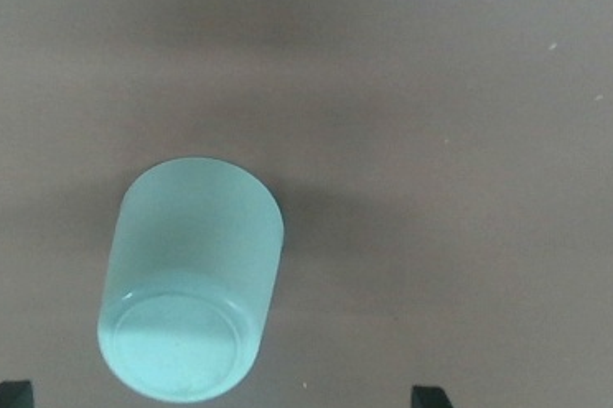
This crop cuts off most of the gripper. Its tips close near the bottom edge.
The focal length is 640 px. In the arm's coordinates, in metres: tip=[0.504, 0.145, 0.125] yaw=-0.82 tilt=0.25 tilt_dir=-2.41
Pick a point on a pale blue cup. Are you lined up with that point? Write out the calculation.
Pale blue cup: pixel (195, 252)
Spot straight below the gripper: (238, 282)
Error right in the image ~ -0.014 m
Error up in the image ~ 0.008 m
Image right, in the arm's axes = (cos(yaw), sin(yaw)) = (cos(-0.82), sin(-0.82)) = (0.682, -0.731)
Image up, in the arm's axes = (-sin(yaw), cos(yaw)) = (0.731, 0.682)
Move = error right * image right + error up * image up = -0.014 * (0.682, -0.731) + 0.008 * (0.731, 0.682) = (-0.004, 0.016) m
Goal = tip + move = (0.504, 0.145) + (-0.004, 0.016) = (0.500, 0.161) m
Distance to move = sqrt((-0.004)**2 + 0.016**2) = 0.016 m
Lined up (within 0.02 m)? 0.016 < 0.02, so yes
